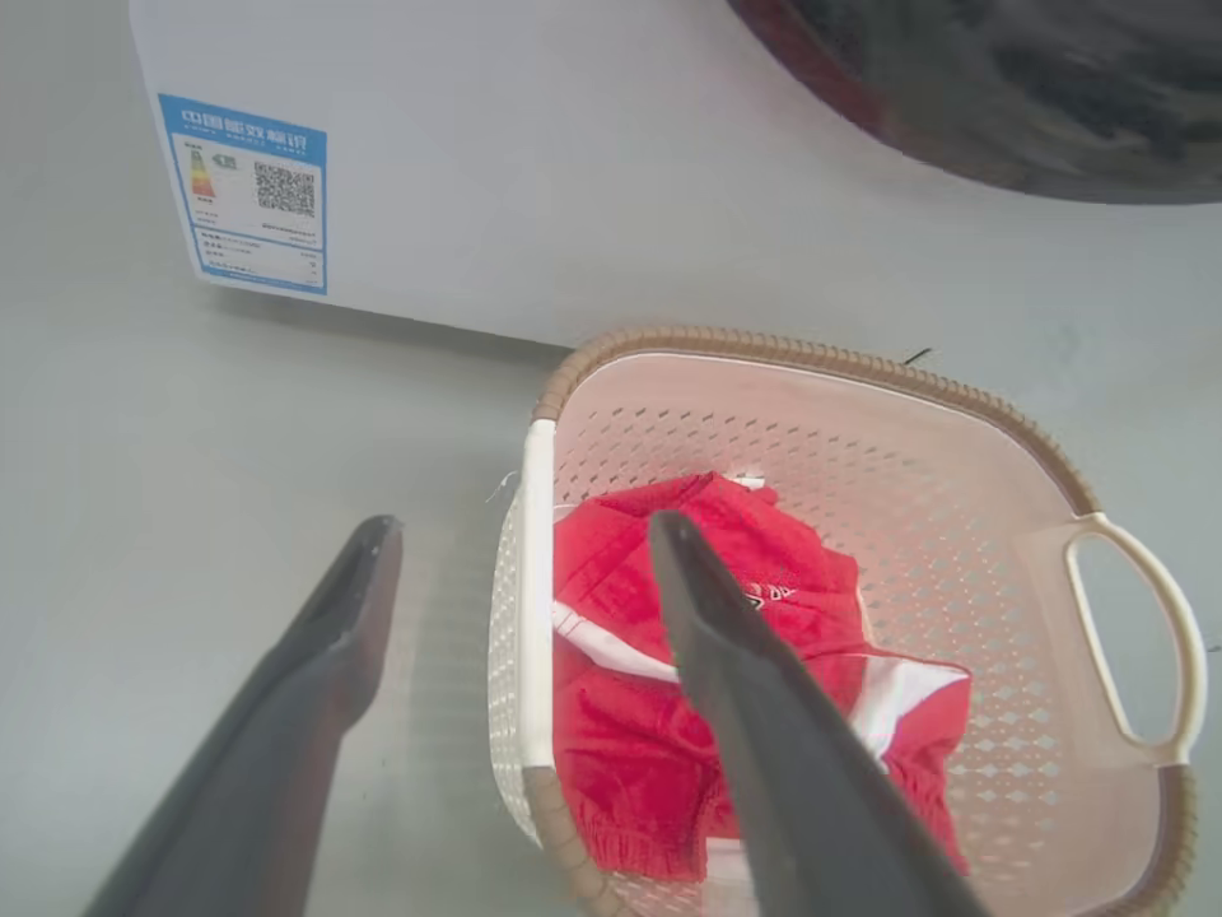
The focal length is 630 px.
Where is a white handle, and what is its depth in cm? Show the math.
Location: (1172, 749)
Edge pixels: (1103, 514), (1185, 762)
Span in the image = sqrt((1185 - 1103)^2 + (762 - 514)^2) = 261 px
Real span: about 11.1 cm
Distance = focal length * real span / span in the image = 630 * 11.1 / 261 = 26.8 cm
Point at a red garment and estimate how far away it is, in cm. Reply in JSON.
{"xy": [634, 746], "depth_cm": 29.7}
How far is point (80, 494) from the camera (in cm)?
32.2
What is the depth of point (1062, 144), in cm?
20.7
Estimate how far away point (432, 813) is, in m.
0.310
